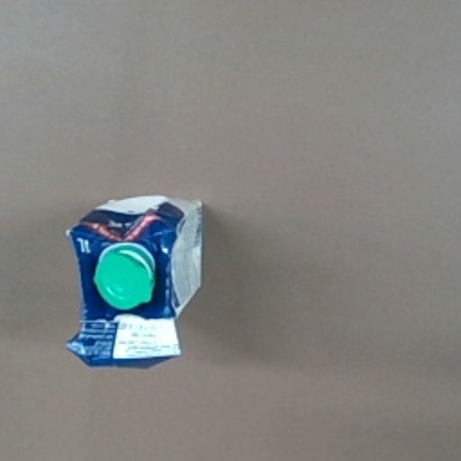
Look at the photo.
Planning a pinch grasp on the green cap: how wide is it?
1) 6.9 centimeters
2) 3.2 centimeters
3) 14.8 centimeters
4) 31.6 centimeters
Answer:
2
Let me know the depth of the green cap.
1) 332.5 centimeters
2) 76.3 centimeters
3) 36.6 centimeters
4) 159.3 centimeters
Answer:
3
